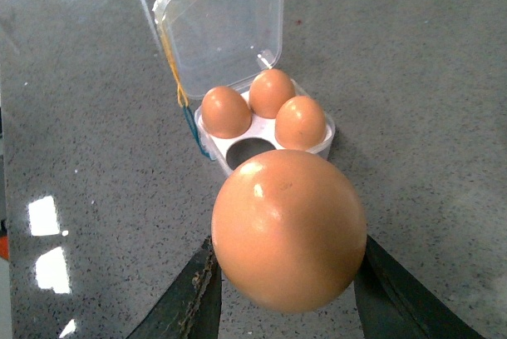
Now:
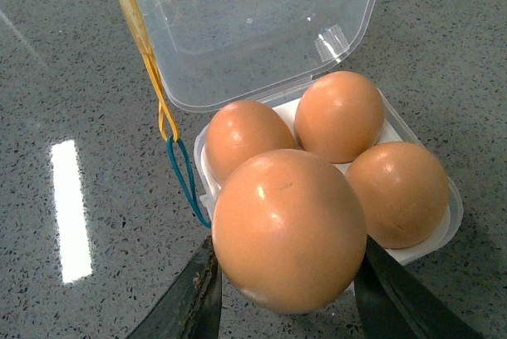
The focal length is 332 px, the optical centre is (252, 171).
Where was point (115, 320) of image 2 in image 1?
[156, 217]
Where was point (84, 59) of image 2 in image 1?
[110, 86]
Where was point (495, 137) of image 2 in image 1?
[367, 105]
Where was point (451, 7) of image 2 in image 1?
[343, 39]
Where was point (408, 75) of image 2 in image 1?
[318, 78]
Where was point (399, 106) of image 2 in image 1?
[312, 94]
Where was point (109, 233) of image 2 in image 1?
[144, 177]
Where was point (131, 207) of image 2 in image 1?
[156, 162]
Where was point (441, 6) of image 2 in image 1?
[337, 38]
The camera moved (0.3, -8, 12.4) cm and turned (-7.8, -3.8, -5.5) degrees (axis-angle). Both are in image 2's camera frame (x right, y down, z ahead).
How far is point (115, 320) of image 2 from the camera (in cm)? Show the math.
In image 1: (156, 217)
Lens distortion: small
Without the rotation = (156, 217) rotated by (7.8, 3.8, 5.5) degrees = (178, 163)
Parallax in y = 163 - 320 = -157 px
Pixels from centre = 163 - 171 = -8 px
Depth = (focal length * move down - pixels from centre * move ahead) / parallax = (332 * (-8) - (-8) * 12.4) / (-157) = (-2656 - (-99.2)) / (-157) = -2556.8 / (-157) = 16.3 cm
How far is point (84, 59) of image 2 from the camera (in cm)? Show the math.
In image 1: (110, 86)
Lens distortion: small
Without the rotation = (110, 86) rotated by (7.8, 3.8, 5.5) degrees = (140, 26)
Parallax in x = 140 - 84 = 56 px
Pixels from centre = 140 - 252 = -112 px
Depth = (focal length * move right - pixels from centre * move ahead) / parallax = (332 * 0.3 - (-112) * 12.4) / 56 = (99.6 - (-1388.8)) / 56 = 1488.4 / 56 = 26.6 cm
